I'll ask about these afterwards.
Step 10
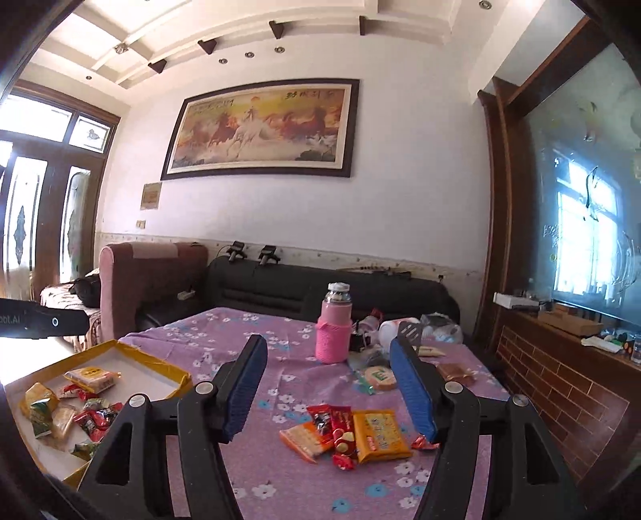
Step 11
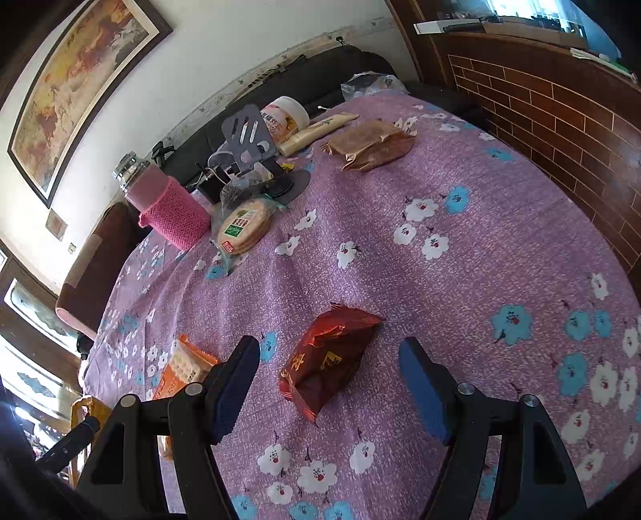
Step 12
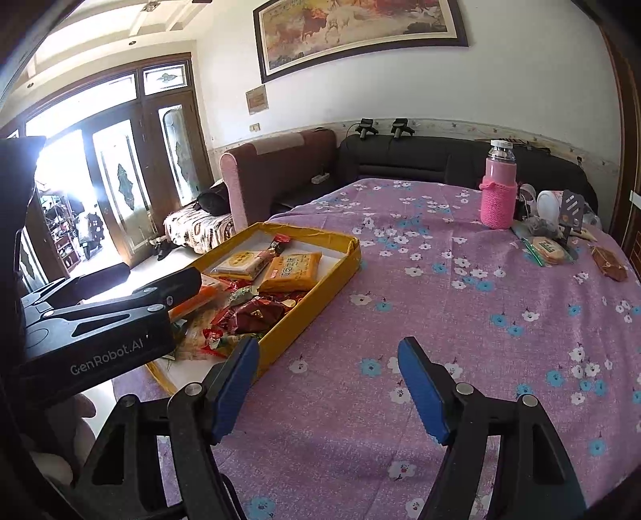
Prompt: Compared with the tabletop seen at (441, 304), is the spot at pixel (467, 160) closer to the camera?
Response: no

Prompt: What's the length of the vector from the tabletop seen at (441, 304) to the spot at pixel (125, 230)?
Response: 3.282 m

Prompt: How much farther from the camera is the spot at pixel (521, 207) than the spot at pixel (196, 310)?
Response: 0.113 m

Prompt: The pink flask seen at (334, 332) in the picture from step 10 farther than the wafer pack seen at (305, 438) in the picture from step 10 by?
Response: 0.259 m

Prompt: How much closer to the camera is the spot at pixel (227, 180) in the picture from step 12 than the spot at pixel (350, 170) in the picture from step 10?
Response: 0.424 m

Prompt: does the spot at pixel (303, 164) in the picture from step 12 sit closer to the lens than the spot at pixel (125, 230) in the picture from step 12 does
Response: yes

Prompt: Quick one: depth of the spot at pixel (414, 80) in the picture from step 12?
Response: 1.251 m

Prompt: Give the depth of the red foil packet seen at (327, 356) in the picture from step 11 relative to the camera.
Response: 0.124 m

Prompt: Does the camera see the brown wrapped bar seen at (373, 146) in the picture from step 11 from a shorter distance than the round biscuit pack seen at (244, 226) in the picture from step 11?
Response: yes

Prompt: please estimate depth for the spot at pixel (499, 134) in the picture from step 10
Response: 1.309 m

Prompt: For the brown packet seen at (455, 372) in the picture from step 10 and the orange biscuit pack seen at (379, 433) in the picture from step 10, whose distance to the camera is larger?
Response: the brown packet

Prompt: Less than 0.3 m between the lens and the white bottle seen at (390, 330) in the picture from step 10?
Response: no

